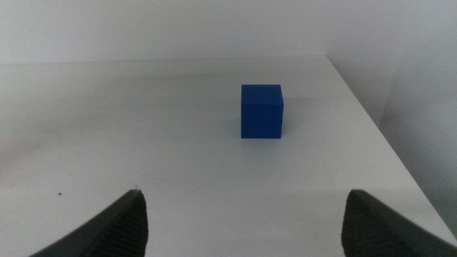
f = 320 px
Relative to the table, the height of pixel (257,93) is 2.0 inches.
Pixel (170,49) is 0.9 inches above the table.
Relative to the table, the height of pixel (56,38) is 1.9 inches.
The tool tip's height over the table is 5.5 inches.
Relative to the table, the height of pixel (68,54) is 0.7 inches.
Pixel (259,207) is 0.0 inches above the table.
